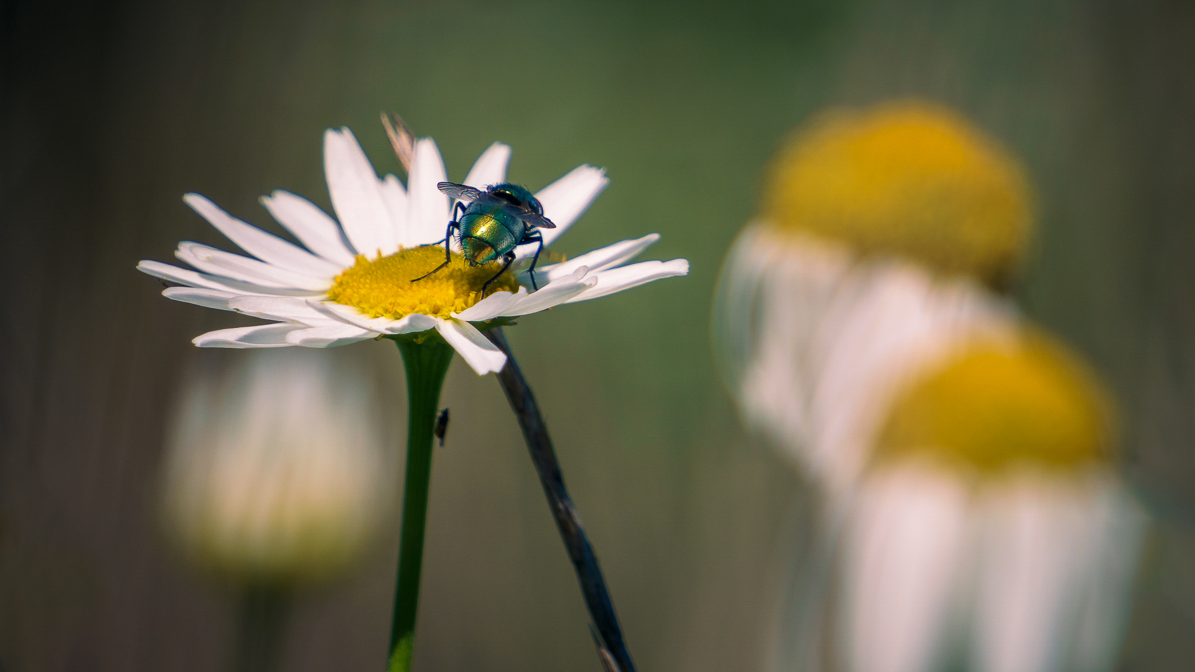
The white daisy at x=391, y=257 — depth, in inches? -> About 2.7 in.
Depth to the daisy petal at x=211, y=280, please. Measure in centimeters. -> The camera is 6.5 cm from the daisy petal at x=211, y=280.
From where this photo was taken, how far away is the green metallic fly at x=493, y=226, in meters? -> I'd estimate 0.069 m.
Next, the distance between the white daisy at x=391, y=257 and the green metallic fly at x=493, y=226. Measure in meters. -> It's about 0.008 m.
